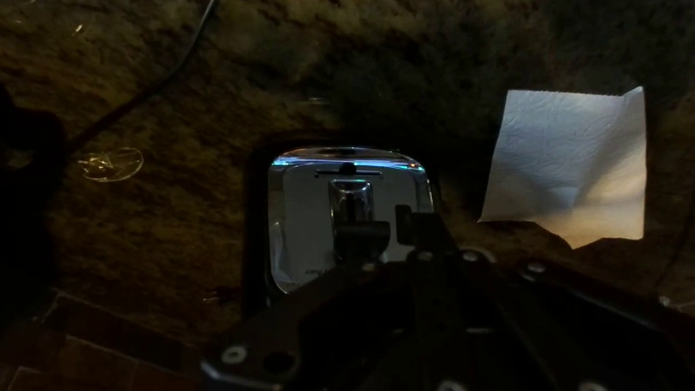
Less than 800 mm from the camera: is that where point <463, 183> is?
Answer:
yes
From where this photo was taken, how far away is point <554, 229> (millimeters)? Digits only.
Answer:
463
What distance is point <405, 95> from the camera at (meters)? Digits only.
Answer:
0.342
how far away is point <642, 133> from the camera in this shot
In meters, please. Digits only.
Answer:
0.370
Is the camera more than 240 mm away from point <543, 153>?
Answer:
yes
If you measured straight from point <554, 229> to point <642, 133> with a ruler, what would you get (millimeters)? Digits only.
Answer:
139
